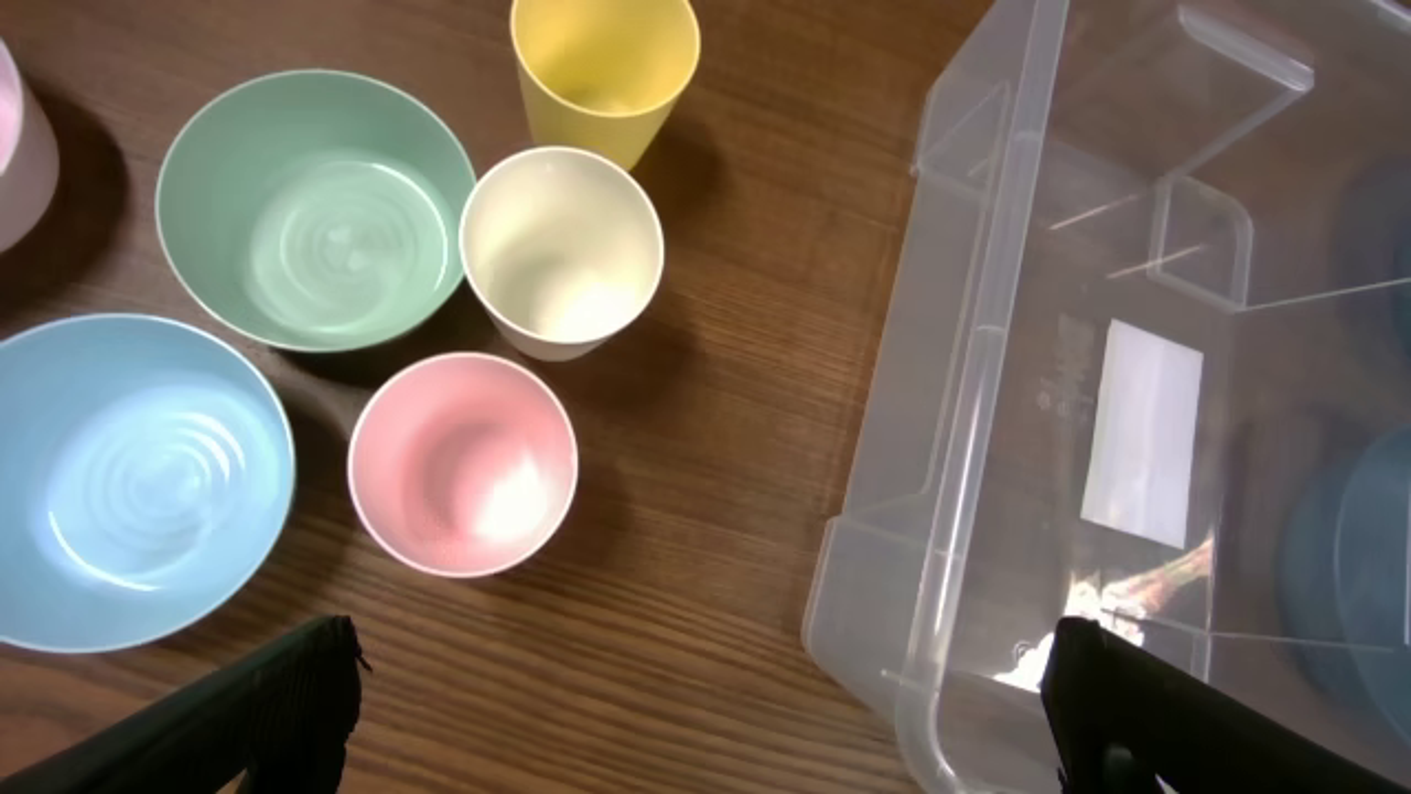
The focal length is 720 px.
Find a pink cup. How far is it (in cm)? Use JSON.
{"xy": [466, 466], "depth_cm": 32.0}
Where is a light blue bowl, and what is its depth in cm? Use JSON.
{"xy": [133, 486], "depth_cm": 29.1}
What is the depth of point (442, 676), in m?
0.308
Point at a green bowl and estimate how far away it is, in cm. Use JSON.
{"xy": [316, 210], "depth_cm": 32.7}
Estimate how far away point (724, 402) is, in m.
0.361
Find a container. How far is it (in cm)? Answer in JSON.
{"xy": [971, 508], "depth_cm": 23.4}
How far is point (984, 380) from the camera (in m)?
0.245
